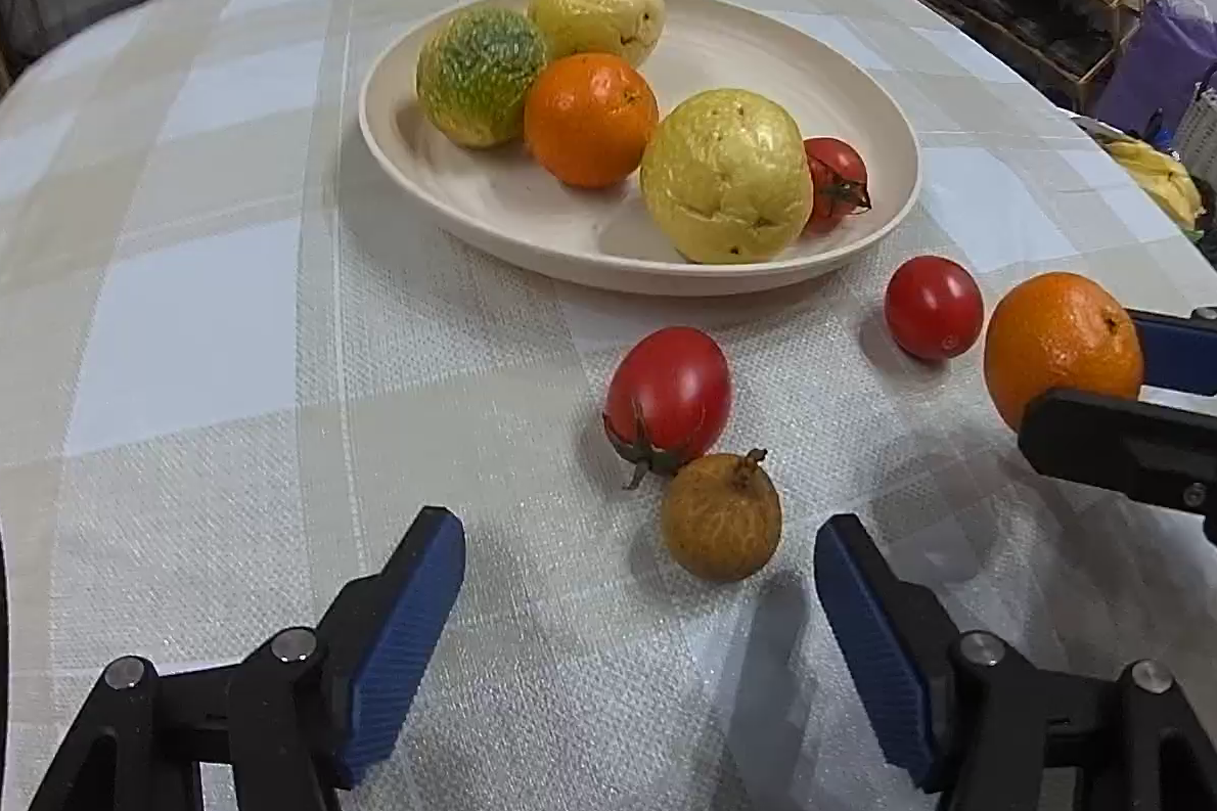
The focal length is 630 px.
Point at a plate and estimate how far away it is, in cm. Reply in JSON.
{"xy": [497, 200], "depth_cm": 18.8}
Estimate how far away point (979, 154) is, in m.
0.265
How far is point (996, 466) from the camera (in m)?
0.154
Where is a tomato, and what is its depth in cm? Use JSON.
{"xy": [935, 302], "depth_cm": 15.8}
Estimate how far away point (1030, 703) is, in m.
0.057
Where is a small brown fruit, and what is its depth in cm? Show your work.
Location: (718, 519)
Edges: (714, 454), (728, 581)
Apparent size = √((728 - 714)² + (581 - 454)²) = 128 px
Actual size ≈ 2.5 cm
Distance = focal length · actual size / apparent size = 630 · 2.5 / 128 = 12.3 cm
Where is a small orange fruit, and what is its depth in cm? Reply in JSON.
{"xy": [588, 113], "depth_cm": 16.6}
